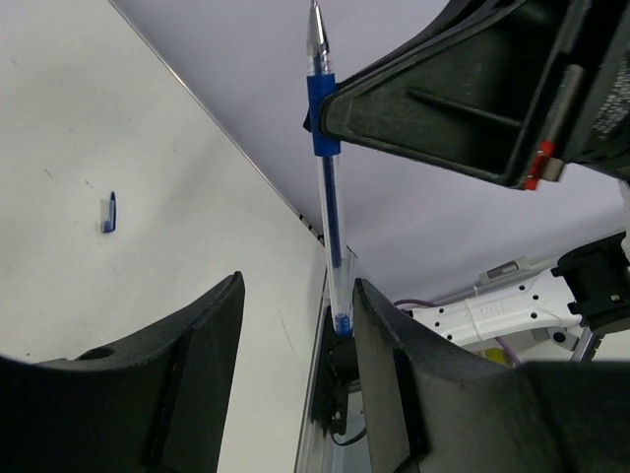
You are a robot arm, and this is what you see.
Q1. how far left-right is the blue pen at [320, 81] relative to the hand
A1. Right 0.8 centimeters.

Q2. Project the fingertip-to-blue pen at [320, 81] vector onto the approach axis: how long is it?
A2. About 5.2 centimeters.

